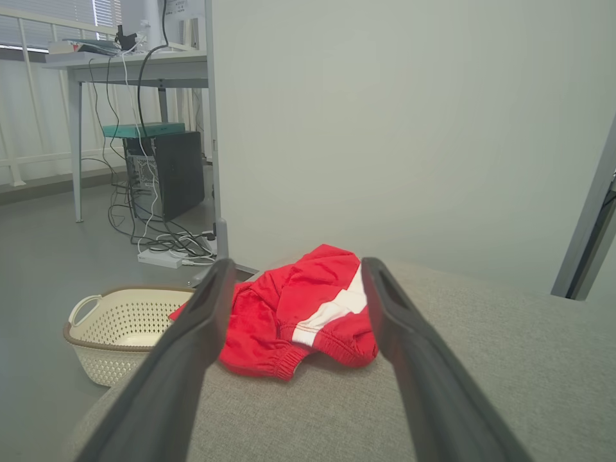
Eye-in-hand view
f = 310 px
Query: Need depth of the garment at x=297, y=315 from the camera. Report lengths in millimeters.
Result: 315
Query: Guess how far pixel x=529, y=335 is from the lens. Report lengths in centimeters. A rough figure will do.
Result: 34
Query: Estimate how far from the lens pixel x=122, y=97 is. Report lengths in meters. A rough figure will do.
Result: 2.21
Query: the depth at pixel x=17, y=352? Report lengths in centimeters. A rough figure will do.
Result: 79
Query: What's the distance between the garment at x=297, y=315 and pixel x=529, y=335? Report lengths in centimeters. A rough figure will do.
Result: 26
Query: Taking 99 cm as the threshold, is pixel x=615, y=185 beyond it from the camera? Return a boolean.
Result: false
